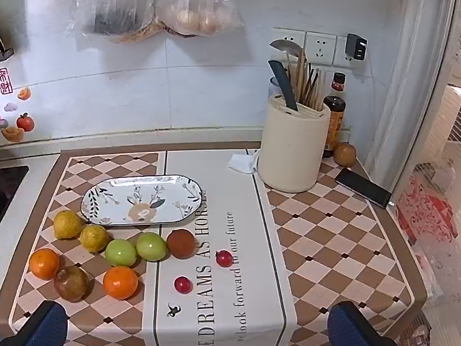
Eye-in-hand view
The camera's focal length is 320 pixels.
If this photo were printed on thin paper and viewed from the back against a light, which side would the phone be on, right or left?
left
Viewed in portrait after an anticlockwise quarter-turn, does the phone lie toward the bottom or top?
top
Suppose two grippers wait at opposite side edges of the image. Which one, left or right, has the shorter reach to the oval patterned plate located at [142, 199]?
left
